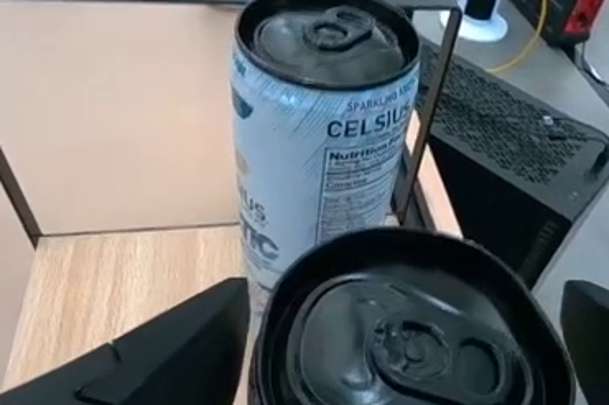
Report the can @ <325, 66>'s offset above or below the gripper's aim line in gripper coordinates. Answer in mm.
Up 42 mm.
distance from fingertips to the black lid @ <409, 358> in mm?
14 mm.
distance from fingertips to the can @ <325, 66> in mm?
72 mm.
